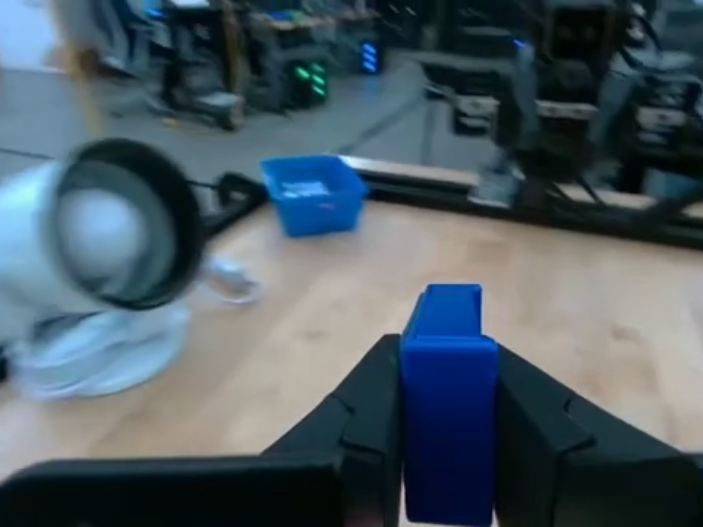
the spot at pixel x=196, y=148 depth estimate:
370.5 cm
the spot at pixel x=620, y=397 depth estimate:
35.2 cm
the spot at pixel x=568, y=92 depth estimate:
35.1 cm
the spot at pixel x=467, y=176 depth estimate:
75.1 cm
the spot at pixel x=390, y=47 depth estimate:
528.6 cm
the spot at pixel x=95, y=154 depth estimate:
30.8 cm
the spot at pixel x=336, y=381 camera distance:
38.0 cm
